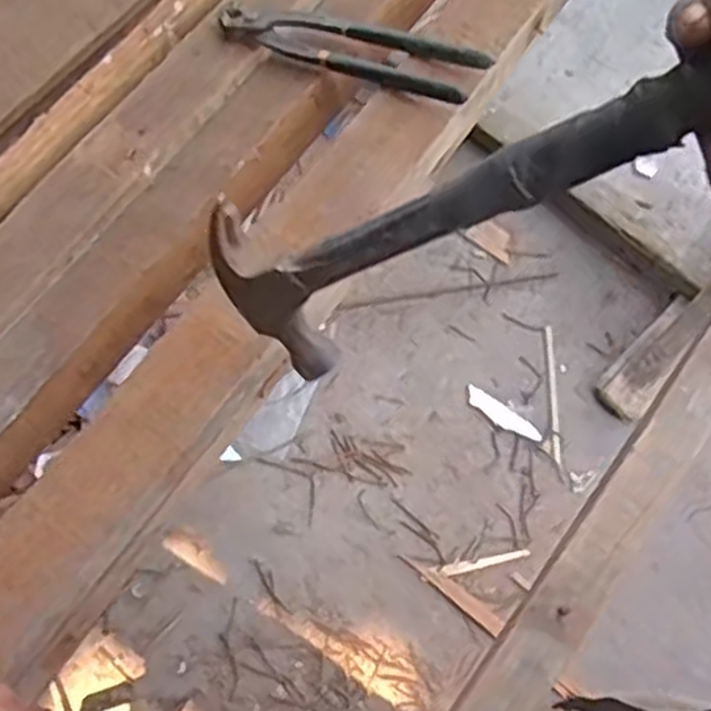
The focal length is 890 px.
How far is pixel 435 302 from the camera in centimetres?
153.7

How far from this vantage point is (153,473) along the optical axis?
531 mm

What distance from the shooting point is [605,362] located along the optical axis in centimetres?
149.9

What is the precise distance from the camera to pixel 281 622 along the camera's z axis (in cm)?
130.6

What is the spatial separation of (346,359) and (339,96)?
80.3cm

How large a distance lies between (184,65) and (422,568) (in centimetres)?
87.9

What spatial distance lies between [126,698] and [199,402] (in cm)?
86.4

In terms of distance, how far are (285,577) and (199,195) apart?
2.712ft

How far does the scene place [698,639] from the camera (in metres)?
1.333

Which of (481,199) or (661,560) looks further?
(661,560)

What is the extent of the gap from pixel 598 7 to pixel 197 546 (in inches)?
52.93

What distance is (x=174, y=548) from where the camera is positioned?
1334mm

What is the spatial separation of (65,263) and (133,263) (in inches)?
2.35

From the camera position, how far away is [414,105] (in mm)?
641

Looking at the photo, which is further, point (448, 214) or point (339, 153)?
point (339, 153)

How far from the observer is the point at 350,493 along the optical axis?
4.583ft

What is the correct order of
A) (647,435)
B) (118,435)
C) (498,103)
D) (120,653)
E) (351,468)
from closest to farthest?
(118,435)
(647,435)
(120,653)
(351,468)
(498,103)

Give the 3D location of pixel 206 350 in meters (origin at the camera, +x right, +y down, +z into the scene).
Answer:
(-0.094, -0.003, 0.566)

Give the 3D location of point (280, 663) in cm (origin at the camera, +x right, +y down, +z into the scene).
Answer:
(-10.7, 44.1, 128.3)

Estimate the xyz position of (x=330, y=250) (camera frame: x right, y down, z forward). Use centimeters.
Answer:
(-1.2, -5.2, 43.5)

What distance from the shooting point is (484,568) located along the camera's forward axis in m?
1.345

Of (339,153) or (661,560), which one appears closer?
(339,153)

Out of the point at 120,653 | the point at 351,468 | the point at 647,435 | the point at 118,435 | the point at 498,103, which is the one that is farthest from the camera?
the point at 498,103
